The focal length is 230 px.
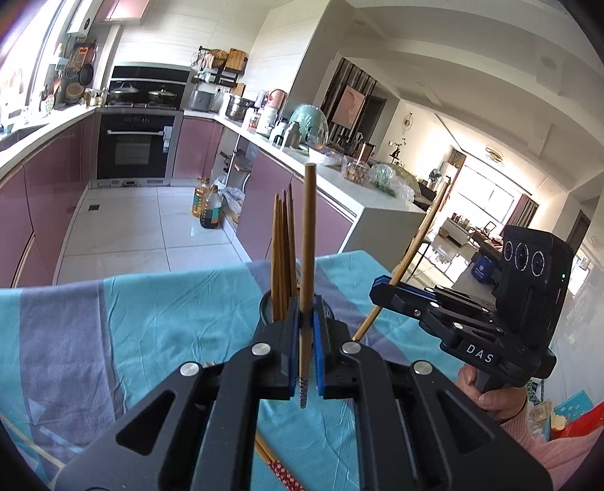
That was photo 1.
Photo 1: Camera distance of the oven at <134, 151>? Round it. The z-distance from the camera to the oven at <134, 151> is 160 cm.
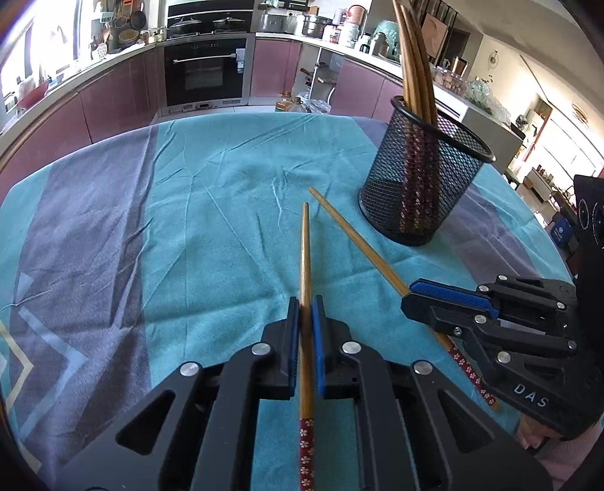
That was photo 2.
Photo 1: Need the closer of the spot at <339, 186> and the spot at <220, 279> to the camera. Between the spot at <339, 186> and the spot at <220, 279>, the one closer to the camera is the spot at <220, 279>.
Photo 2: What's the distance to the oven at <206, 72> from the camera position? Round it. The distance from the camera to the oven at <206, 72> comes out to 154 cm.
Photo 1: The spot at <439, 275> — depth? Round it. In camera coordinates, the spot at <439, 275> has a depth of 314 cm.
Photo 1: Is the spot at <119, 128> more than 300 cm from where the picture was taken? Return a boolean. false
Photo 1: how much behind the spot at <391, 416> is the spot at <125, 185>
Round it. How much farther the spot at <125, 185> is than the spot at <391, 416> from the camera: 168 cm.
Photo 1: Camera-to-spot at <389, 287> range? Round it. From the look of it, the spot at <389, 287> is 17 cm from the camera.
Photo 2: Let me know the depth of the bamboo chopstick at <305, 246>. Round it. The image puts the bamboo chopstick at <305, 246> at a depth of 15 cm.
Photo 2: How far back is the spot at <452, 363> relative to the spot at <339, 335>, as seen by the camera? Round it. Behind the spot at <339, 335>, at a greater camera distance, sits the spot at <452, 363>, by 3 cm.
